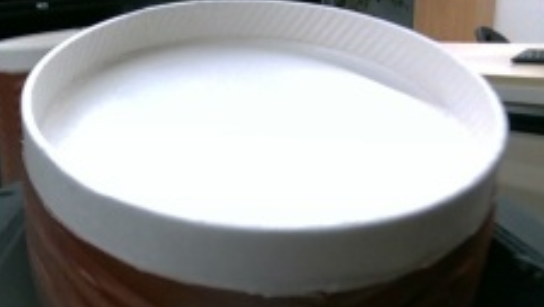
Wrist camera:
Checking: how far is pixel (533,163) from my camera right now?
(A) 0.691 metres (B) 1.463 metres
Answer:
(B)
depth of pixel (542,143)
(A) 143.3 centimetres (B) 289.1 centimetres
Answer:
(A)
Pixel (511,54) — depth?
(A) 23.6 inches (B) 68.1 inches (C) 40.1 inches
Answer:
(B)
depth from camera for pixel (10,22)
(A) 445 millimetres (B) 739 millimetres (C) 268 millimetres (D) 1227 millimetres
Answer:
(D)
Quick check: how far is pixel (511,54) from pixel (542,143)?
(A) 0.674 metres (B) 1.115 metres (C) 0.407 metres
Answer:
(C)
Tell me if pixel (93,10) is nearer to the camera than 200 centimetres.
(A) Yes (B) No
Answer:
(A)
